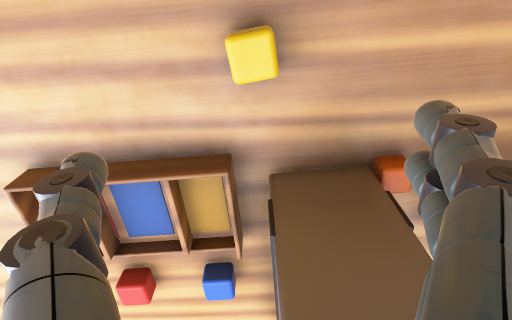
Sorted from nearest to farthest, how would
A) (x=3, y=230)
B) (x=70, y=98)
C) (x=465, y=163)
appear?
(x=465, y=163) < (x=70, y=98) < (x=3, y=230)

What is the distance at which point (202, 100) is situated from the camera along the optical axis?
0.987ft

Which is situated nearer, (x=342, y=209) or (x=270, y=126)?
(x=342, y=209)

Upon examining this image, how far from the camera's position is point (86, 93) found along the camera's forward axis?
0.972 ft

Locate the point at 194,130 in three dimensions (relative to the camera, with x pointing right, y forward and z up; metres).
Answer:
(-0.067, 0.318, 0.032)

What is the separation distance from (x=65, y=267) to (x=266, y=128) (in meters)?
0.263

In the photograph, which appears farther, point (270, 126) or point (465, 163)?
point (270, 126)

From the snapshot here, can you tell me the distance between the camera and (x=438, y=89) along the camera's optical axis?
0.298 meters

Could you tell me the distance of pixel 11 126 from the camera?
0.313m

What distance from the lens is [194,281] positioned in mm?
440

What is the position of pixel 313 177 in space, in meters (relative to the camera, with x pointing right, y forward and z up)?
(0.065, 0.327, -0.020)

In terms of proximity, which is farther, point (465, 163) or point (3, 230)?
point (3, 230)

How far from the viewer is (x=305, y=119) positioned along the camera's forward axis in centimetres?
31.2

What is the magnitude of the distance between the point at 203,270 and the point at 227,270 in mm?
47

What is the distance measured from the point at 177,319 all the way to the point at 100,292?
49.3 centimetres

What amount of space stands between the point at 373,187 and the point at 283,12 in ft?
0.634

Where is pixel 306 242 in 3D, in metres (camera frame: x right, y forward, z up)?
(0.042, 0.244, -0.069)

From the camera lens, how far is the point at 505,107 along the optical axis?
30.8 centimetres

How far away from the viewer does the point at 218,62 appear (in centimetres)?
28.2

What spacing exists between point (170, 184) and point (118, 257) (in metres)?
0.148

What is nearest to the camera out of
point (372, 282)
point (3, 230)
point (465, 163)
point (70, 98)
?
point (465, 163)

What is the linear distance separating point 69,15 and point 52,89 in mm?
77

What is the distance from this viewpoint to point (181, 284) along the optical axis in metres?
0.443
